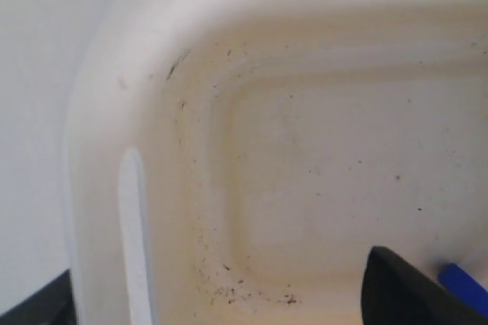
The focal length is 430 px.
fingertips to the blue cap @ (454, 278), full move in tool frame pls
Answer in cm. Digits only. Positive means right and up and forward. (10.6, -5.9, 8.4)
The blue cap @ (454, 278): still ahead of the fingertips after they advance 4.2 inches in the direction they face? no
